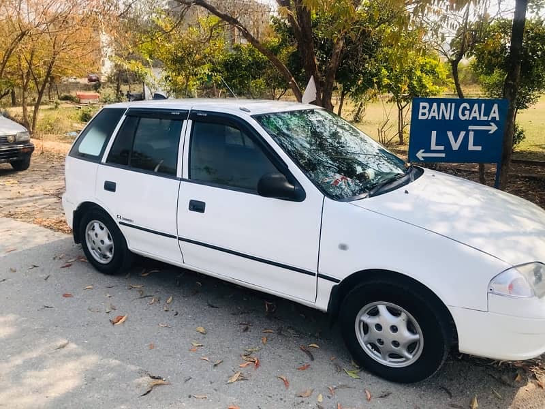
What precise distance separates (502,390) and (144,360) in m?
2.45

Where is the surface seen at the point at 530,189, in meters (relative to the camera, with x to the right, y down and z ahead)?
(4.18, -0.25, 8.13)

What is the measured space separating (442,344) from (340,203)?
43.5 inches

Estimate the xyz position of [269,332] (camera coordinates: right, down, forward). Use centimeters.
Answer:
(-2, 102, 402)

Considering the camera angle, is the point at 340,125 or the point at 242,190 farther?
the point at 340,125

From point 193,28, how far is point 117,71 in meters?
17.2

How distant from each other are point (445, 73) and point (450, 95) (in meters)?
10.6

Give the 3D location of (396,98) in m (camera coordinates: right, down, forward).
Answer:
(3.25, -2.79, 13.19)

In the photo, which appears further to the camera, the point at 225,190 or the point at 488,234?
the point at 225,190

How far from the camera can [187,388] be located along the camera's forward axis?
329cm

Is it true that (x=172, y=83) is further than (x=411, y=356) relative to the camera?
Yes

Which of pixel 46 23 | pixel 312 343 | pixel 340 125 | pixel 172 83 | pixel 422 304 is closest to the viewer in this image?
pixel 422 304

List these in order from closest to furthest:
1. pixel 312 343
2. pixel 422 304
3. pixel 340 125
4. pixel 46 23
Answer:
pixel 422 304, pixel 312 343, pixel 340 125, pixel 46 23

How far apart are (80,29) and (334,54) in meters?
8.90

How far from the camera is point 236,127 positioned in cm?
404

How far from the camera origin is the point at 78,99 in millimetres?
34000

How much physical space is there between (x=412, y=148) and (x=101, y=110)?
3389mm

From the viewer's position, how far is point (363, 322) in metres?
3.41

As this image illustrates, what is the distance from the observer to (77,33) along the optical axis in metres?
14.4

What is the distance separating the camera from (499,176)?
5824mm

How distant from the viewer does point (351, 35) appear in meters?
8.05

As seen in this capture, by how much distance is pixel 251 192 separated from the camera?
3.81 m

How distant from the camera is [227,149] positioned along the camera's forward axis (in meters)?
4.09
